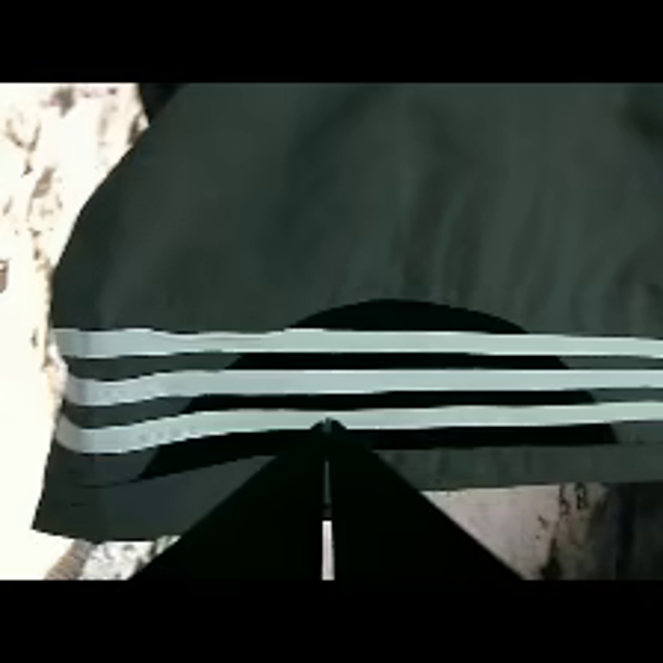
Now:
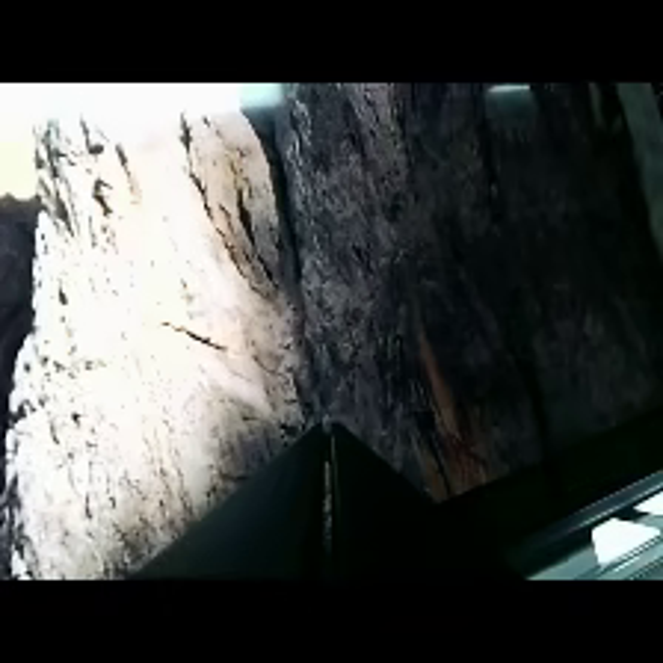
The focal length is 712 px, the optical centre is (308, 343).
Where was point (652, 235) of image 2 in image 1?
out of view
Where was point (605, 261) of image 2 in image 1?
out of view
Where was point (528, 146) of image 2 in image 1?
out of view
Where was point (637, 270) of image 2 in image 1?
out of view
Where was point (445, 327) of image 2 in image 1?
out of view
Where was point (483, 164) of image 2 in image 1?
out of view
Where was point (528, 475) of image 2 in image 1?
out of view
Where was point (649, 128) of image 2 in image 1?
out of view
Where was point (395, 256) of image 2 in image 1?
out of view
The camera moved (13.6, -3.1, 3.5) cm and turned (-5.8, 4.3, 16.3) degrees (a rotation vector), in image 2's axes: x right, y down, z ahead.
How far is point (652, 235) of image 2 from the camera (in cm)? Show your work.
Same point in image 1: out of view, so can't triangulate
Depth ≈ 41.9 cm
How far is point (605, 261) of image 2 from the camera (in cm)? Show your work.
Same point in image 1: out of view, so can't triangulate
Depth ≈ 40.0 cm
